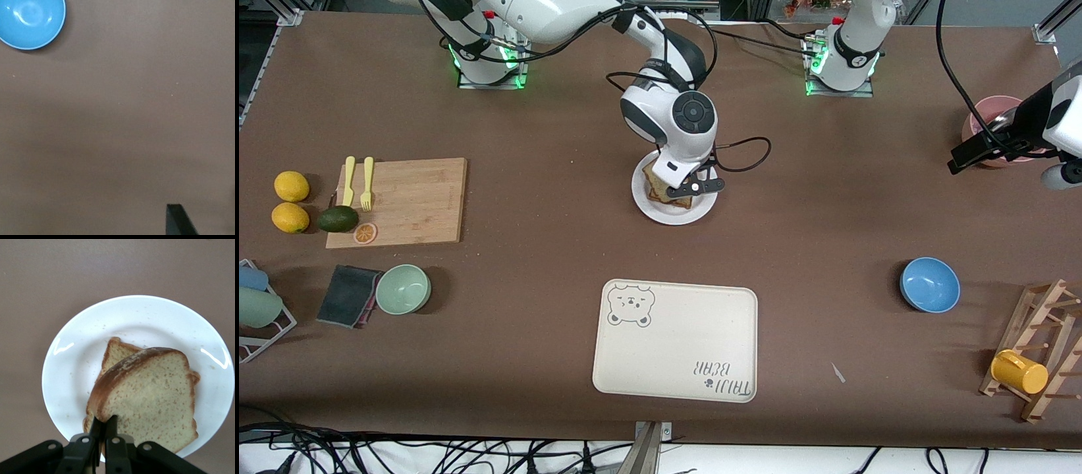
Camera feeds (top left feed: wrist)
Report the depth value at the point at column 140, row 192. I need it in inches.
25.2 inches
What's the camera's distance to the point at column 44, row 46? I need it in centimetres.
56.1 centimetres
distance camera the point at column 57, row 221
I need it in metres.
0.647 metres
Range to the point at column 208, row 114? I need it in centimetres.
60.9 centimetres
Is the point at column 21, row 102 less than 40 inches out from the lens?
yes
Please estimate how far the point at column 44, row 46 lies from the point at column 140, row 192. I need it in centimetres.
34.4 centimetres
